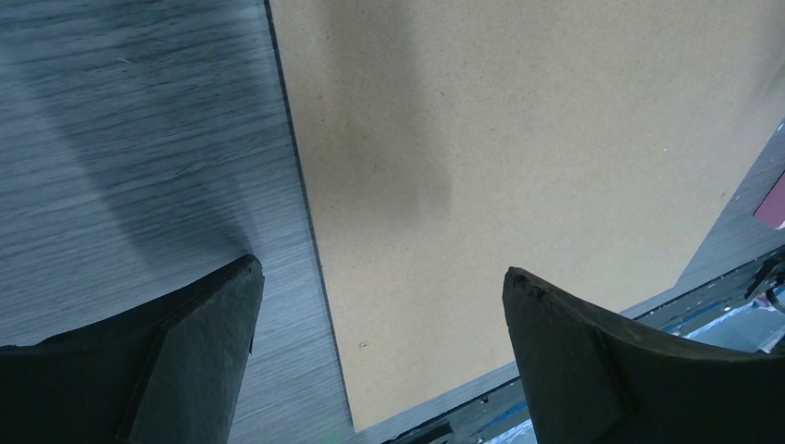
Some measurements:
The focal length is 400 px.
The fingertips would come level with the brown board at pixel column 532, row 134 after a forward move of 0.059 m.
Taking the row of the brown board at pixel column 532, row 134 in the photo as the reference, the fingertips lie below it.
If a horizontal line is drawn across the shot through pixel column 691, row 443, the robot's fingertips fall above it.
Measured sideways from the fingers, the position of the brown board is 0.064 m right.
